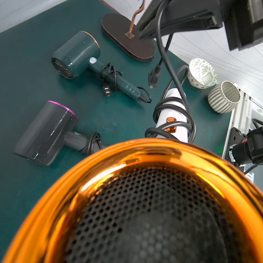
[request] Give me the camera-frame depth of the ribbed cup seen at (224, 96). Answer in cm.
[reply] 48cm.
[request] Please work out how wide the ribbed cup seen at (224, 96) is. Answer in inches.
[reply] 4in.
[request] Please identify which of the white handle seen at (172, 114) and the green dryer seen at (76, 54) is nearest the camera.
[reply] The white handle.
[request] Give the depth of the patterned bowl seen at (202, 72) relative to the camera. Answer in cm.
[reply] 54cm.
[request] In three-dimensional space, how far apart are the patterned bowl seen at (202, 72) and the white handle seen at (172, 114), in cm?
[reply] 40cm.
